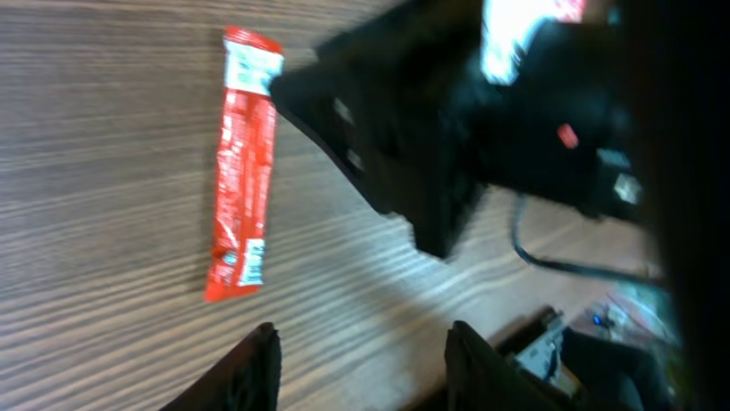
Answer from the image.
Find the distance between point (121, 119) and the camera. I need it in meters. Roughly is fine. approximately 0.18 m
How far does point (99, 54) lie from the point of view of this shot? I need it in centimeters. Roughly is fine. approximately 17 cm
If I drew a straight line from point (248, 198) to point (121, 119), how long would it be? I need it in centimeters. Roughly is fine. approximately 7 cm
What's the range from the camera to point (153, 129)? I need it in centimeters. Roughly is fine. approximately 19 cm
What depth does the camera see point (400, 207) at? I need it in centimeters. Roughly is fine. approximately 13 cm
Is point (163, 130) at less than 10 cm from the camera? no
